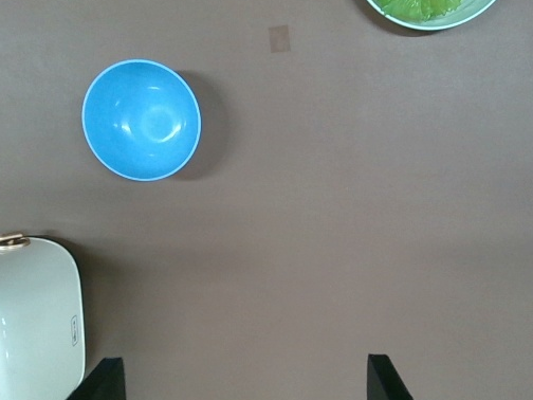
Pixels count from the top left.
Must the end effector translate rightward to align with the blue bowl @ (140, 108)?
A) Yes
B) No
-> B)
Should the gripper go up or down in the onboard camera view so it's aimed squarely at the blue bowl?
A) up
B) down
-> A)
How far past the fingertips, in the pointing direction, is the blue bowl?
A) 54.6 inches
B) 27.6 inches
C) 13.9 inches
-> C)
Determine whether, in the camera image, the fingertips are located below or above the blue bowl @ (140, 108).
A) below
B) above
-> A)
